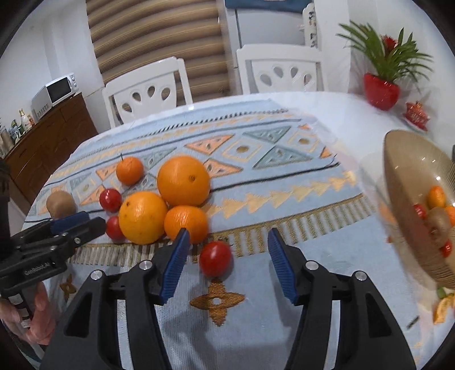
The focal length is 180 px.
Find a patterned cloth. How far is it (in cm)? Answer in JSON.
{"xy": [273, 174], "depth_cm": 21.5}
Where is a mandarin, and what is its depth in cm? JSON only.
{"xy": [182, 179], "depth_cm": 16.7}
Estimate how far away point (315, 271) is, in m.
0.07
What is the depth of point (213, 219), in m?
0.18
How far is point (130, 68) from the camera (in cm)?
123.5
